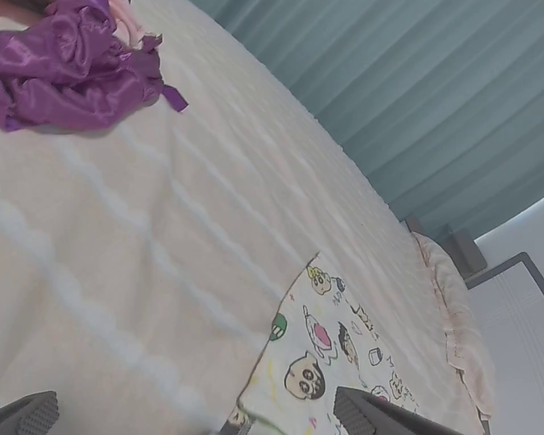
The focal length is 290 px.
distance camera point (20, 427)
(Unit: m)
The depth is 0.048 meters.
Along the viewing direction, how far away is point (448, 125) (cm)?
It's roughly 138.2 centimeters from the lens.
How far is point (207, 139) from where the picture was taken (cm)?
Looks like 36.8 centimeters.
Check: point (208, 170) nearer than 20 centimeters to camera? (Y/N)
N
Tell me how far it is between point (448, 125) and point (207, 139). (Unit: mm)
It's about 1439 millimeters.
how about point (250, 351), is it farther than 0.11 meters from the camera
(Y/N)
Y
